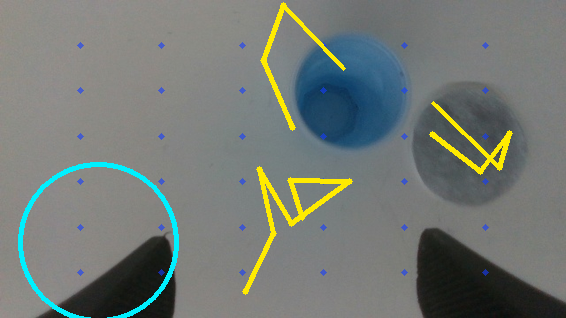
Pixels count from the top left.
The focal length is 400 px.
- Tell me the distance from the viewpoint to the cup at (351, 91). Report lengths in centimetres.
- ~30.2 centimeters.
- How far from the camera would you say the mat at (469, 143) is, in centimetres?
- ~30.9 centimeters.
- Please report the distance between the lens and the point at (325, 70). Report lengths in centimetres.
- ~28.3 centimeters.
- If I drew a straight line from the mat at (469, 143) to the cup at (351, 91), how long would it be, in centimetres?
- ~9.9 centimeters.
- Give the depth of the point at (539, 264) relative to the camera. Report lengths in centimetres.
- ~31.2 centimeters.
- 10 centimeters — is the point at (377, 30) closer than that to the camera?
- No.
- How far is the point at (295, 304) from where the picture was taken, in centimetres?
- ~30.2 centimeters.
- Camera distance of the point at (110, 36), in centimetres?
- ~30.6 centimeters.
